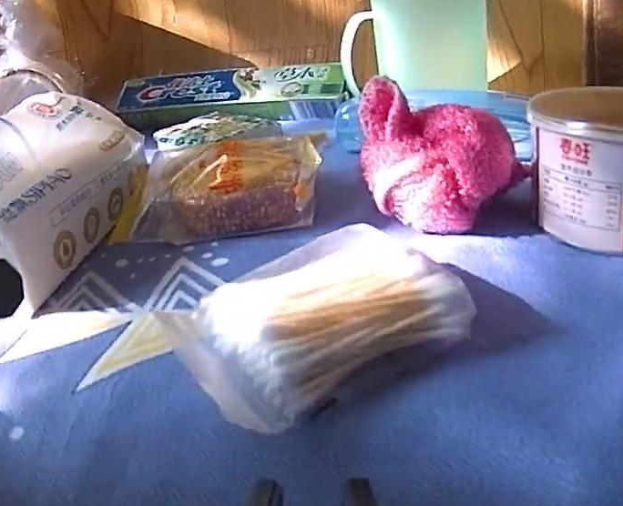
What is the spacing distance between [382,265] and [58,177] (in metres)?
0.170

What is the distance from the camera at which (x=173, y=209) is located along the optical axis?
12.57 inches

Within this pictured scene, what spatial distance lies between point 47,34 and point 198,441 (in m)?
0.424

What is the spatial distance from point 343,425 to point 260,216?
146mm

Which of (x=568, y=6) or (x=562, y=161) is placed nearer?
(x=562, y=161)

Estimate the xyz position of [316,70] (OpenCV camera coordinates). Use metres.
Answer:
(0.004, -0.145, 0.528)

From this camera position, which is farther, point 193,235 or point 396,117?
point 193,235

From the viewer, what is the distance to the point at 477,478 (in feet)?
0.568

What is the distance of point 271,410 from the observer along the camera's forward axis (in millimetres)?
200

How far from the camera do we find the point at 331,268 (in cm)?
23.9

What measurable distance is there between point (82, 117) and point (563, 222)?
9.98 inches

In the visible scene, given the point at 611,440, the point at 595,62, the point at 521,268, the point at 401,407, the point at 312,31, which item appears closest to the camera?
the point at 611,440

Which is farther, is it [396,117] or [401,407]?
[396,117]

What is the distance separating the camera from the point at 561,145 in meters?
0.268

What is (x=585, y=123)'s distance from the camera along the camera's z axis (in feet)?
0.836

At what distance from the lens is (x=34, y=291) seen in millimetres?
284

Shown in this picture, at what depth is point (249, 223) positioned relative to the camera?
325 millimetres

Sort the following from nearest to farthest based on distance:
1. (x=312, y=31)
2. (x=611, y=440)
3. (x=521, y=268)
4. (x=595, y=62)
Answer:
(x=611, y=440) → (x=521, y=268) → (x=595, y=62) → (x=312, y=31)

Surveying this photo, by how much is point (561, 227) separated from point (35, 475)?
9.10 inches

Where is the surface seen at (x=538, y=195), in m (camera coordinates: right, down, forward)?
(0.102, -0.028, 0.295)

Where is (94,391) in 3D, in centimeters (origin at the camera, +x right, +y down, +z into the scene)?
(-7.8, 4.9, 23.1)

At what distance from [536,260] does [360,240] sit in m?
0.077

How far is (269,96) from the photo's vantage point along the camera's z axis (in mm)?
524
